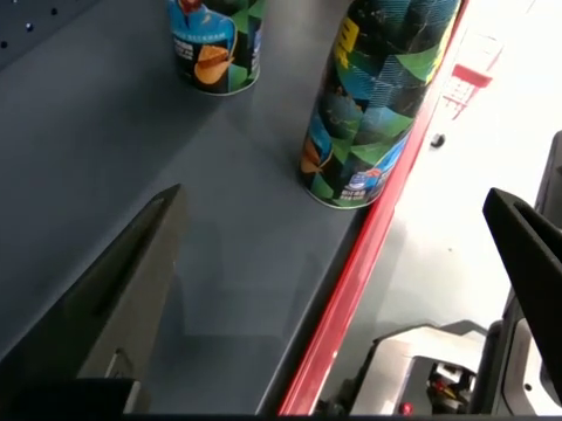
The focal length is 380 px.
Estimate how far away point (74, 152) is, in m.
0.26
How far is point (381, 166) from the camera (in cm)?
24.4
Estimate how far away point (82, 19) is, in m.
0.32
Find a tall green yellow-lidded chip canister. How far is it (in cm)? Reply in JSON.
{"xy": [375, 105], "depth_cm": 20.5}
